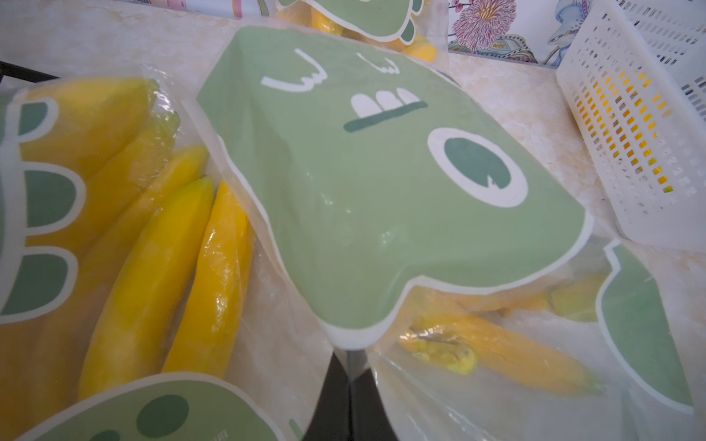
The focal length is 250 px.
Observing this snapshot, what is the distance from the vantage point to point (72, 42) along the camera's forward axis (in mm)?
263

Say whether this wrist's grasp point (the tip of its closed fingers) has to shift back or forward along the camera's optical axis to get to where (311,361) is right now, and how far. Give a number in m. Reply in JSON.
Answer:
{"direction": "forward", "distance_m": 0.086}

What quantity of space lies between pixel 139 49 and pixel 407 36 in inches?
11.77

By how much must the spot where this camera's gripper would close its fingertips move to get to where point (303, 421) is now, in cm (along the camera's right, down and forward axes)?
(-3.1, 8.0, 7.1)

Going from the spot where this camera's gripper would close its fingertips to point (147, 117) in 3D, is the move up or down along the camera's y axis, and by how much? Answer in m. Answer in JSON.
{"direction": "up", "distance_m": 0.103}

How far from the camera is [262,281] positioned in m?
0.197

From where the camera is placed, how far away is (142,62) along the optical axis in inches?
10.57

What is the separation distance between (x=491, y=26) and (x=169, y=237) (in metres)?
0.499

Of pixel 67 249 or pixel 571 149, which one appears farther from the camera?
pixel 571 149

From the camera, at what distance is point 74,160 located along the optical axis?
0.111m

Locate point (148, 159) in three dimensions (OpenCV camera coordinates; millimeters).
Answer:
(-127, -32, 156)

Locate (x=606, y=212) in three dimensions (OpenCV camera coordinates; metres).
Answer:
(0.306, -0.002, 0.293)

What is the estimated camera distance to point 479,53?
0.424 meters

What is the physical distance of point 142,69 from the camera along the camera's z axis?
0.265 meters

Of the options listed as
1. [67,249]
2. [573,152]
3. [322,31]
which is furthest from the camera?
[573,152]

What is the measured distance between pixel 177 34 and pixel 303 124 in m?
0.281

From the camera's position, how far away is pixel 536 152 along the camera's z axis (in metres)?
0.319

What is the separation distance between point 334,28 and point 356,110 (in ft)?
0.356

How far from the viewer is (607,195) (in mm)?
305

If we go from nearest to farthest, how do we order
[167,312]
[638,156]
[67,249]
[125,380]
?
[67,249], [125,380], [167,312], [638,156]

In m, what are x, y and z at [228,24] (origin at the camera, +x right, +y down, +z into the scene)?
(-0.156, -0.229, 0.318)

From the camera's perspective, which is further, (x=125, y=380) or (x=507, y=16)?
(x=507, y=16)

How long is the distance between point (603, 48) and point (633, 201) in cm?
18.2

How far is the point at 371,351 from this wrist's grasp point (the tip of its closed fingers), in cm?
7.6

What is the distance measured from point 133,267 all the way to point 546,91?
0.534m

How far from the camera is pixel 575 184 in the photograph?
0.305 m

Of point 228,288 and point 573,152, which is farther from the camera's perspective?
point 573,152
